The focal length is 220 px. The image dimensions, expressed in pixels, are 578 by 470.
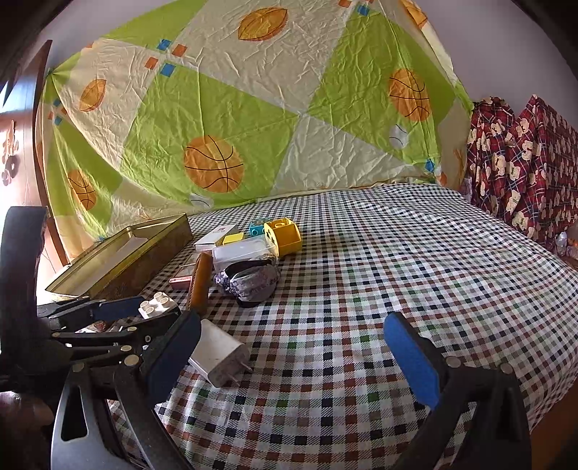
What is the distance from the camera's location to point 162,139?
1.509 ft

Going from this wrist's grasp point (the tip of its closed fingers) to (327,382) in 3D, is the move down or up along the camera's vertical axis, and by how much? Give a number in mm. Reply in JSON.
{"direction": "down", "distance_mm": 49}

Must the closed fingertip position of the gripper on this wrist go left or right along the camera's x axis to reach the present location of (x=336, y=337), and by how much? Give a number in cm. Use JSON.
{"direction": "right", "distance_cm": 3.3}

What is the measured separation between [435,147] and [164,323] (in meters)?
0.68

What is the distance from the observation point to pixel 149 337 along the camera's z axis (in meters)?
0.12

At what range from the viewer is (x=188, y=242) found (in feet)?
1.32

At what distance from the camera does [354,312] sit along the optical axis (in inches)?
7.00

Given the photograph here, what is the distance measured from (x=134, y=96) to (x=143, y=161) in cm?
20.8

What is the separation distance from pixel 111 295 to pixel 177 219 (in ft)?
0.66

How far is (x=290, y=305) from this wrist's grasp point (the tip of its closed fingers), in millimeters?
71

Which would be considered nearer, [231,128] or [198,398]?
[198,398]

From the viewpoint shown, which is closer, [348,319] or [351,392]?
[351,392]

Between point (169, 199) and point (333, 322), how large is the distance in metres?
0.58

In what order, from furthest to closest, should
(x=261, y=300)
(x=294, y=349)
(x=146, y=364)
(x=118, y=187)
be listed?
(x=118, y=187) → (x=261, y=300) → (x=294, y=349) → (x=146, y=364)

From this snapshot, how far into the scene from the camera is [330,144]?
1.631ft

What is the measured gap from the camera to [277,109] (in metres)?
0.46

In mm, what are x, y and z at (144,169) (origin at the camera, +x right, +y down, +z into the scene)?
(-411, -221, 494)

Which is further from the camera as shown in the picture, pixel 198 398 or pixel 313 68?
pixel 313 68

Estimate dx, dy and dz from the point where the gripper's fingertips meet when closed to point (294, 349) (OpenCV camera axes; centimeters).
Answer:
(0.1, 3.8, 2.5)

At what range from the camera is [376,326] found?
0.517 ft

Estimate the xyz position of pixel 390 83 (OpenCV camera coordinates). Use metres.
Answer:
(0.259, -0.434, 0.421)

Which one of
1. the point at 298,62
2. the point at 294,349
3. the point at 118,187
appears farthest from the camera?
the point at 118,187

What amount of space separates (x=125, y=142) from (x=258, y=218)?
466 millimetres

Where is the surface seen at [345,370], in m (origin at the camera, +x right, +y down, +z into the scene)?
(0.036, 0.080, 0.128)

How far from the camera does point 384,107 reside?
1.476ft

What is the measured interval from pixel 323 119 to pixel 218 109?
26.0 cm

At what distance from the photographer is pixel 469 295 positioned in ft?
0.52
